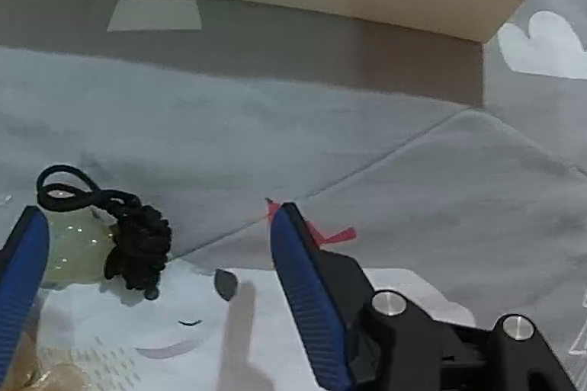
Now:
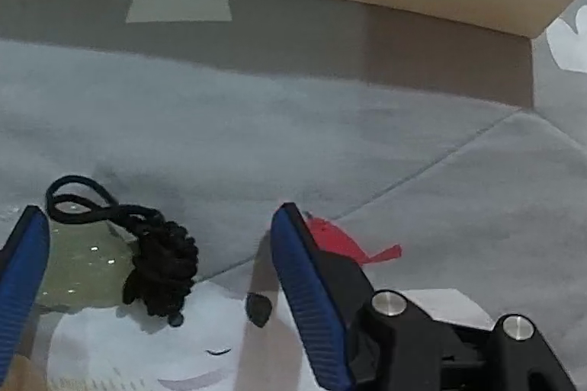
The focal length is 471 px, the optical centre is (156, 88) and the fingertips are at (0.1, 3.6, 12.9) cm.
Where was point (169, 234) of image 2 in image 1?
[145, 216]
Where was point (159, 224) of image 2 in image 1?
[137, 207]
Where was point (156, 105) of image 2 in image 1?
[135, 104]
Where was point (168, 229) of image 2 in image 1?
[144, 212]
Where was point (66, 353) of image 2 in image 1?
[54, 325]
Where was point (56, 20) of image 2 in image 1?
[46, 29]
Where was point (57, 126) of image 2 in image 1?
[49, 125]
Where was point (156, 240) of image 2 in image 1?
[134, 221]
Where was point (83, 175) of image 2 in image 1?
[69, 165]
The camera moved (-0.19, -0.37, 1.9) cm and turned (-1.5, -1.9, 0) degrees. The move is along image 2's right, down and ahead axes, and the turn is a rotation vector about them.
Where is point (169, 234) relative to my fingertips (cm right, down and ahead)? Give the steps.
Same point in image 1: (145, 216)
Lens distortion: small
With the camera's turn undone = (145, 216) rotated by (1.5, 1.9, 0) degrees = (161, 203)
Parallax in y = 203 − 234 = -31 px
Pixels from centre = 203 − 88 = 115 px
Depth = (focal length × move down − pixels from centre × move ahead) ÷ parallax = (471 × (-0.37) − 115 × 1.9) ÷ (-31) = (-174.27 − 218.5) ÷ (-31) = -392.77 ÷ (-31) = 12.7 cm
Right of the camera = (x − centre x) × depth ÷ focal length = (169 − 156) × 12.7 ÷ 471 = 0.4 cm
Down from the camera = (y − centre y) × depth ÷ focal length = (234 − 88) × 12.7 ÷ 471 = 3.9 cm
Offset = (right, down, depth) − fingertips = (0.4, 3.9, 12.7) − (0.1, 3.6, 12.9) = (0.3, 0.3, -0.2) cm
Is that point where the fingertips would close? yes
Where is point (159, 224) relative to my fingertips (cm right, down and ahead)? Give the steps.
Same point in image 1: (137, 207)
Lens distortion: small
With the camera's turn undone = (137, 207) rotated by (1.5, 1.9, 0) degrees = (153, 194)
Parallax in y = 194 − 224 = -30 px
Pixels from centre = 194 − 88 = 106 px
Depth = (focal length × move down − pixels from centre × move ahead) ÷ parallax = (471 × (-0.37) − 106 × 1.9) ÷ (-30) = (-174.27 − 201.4) ÷ (-30) = -375.67 ÷ (-30) = 12.5 cm
Right of the camera = (x − centre x) × depth ÷ focal length = (159 − 156) × 12.5 ÷ 471 = 0.1 cm
Down from the camera = (y − centre y) × depth ÷ focal length = (224 − 88) × 12.5 ÷ 471 = 3.6 cm
Offset = (right, down, depth) − fingertips = (0.1, 3.6, 12.5) − (0.1, 3.6, 12.9) = (0.0, 0.0, -0.4) cm
Is that point where the fingertips would close? yes
